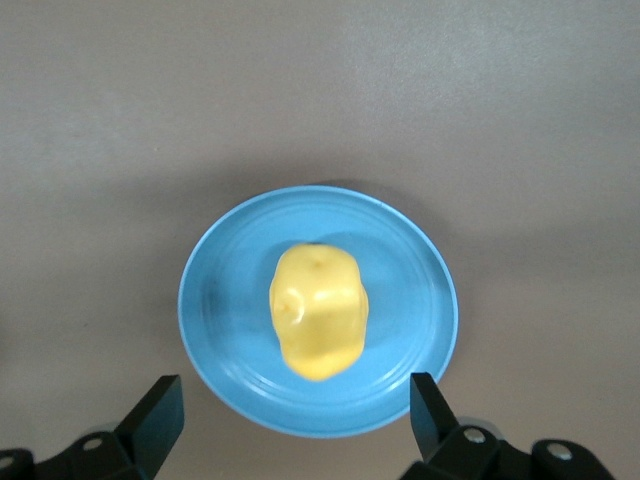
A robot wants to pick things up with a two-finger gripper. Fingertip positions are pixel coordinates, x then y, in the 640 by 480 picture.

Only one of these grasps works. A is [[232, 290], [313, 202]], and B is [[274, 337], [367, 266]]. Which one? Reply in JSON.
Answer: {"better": "B", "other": "misses"}

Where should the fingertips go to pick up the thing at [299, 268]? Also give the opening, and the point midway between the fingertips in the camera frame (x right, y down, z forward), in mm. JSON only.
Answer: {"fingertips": [[264, 313], [380, 301]], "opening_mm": 83, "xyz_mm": [-1, 46, 271]}

